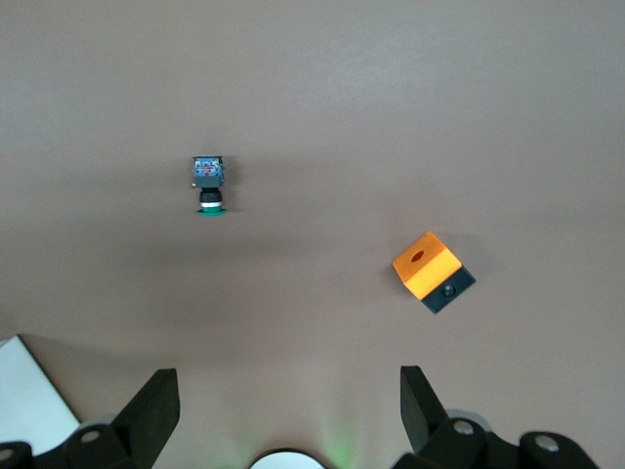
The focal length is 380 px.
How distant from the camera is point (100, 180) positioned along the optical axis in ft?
1.682

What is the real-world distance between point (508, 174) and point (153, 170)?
48.4 centimetres

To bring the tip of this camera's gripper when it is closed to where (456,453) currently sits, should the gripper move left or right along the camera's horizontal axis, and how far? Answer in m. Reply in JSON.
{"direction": "right", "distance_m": 0.047}

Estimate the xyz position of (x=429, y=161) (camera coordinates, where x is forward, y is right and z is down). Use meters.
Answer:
(0.511, 0.155, -0.101)

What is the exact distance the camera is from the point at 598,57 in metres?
0.472

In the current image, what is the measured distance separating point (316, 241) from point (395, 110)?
0.207 metres

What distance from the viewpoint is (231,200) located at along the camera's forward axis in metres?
0.524

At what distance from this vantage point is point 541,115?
49.3cm

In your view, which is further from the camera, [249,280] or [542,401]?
[542,401]

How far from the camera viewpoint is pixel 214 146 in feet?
1.643

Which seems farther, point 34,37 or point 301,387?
point 301,387

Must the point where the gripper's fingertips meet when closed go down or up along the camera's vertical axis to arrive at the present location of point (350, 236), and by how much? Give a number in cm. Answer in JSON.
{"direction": "up", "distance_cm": 5.8}

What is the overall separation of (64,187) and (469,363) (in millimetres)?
664

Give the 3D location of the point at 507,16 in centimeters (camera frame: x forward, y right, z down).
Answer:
(45.7, 23.5, -26.8)

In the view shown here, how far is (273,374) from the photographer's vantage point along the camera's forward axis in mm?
615

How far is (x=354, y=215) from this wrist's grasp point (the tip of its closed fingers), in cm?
38.5

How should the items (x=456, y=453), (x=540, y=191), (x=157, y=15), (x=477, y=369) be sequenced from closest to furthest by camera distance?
(x=456, y=453), (x=157, y=15), (x=540, y=191), (x=477, y=369)

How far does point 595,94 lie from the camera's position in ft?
1.594

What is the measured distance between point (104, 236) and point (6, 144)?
16.8 cm

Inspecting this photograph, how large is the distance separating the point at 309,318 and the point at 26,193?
435 millimetres

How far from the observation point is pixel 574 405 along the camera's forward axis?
64.4 centimetres

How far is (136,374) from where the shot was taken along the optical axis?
611 mm

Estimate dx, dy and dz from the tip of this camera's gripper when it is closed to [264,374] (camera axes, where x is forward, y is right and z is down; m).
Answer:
(0.451, -0.072, 0.166)

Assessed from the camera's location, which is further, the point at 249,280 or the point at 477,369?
the point at 477,369

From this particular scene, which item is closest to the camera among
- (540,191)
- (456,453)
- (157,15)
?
(456,453)

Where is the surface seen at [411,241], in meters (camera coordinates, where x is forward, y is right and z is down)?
(0.547, 0.140, 0.008)

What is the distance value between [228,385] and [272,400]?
7.9 cm
